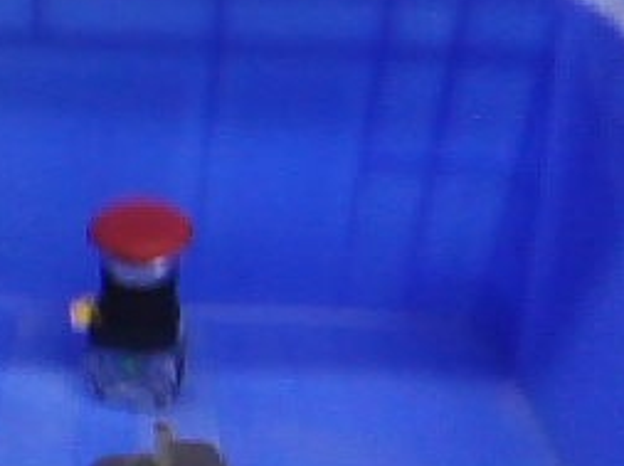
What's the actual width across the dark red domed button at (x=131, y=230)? 3.6 centimetres
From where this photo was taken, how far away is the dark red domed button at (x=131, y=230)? 42.2 centimetres
